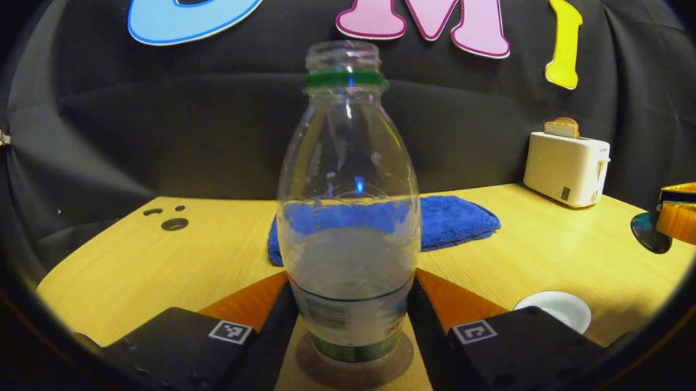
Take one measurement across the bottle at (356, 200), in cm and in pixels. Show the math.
Real size ≈ 5.1 cm
Endpoints: (278, 208), (418, 195)
Size in pixels = √((418 − 278)² + (208 − 195)²) = 141 px
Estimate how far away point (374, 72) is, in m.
0.081
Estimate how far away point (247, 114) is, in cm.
37.9
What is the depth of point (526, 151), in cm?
52.7
